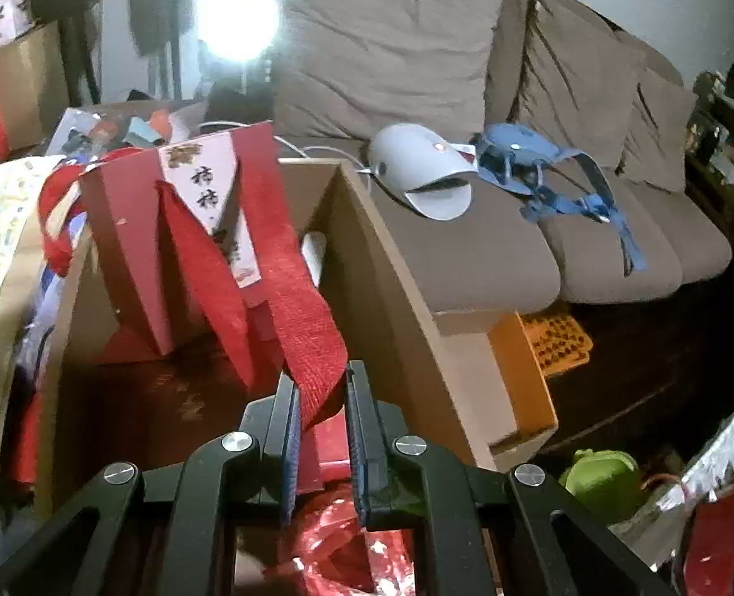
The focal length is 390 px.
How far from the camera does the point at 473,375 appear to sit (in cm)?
69.8

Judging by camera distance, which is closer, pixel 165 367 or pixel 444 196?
pixel 165 367

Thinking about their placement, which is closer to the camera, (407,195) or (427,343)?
(427,343)

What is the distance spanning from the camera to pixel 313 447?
0.648ft

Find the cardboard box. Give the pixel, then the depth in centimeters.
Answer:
[397,283], 26.0 centimeters

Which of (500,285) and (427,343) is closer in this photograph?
(427,343)

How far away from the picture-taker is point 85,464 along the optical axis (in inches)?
6.65

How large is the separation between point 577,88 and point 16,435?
139.1 centimetres

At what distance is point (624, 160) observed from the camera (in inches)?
43.64

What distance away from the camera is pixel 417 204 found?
0.664 metres

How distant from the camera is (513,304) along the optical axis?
2.279 feet

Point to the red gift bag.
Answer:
[183, 240]

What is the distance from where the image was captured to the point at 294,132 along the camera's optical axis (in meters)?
0.749

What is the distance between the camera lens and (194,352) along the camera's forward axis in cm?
23.2

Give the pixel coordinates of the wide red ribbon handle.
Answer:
[295,328]

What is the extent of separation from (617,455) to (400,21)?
3.513ft

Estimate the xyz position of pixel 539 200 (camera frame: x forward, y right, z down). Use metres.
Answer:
(0.796, 0.396, -0.211)

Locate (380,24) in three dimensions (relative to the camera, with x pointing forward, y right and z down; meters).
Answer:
(0.694, 0.045, -0.591)

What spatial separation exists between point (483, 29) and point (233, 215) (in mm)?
927

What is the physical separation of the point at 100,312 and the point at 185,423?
0.357ft
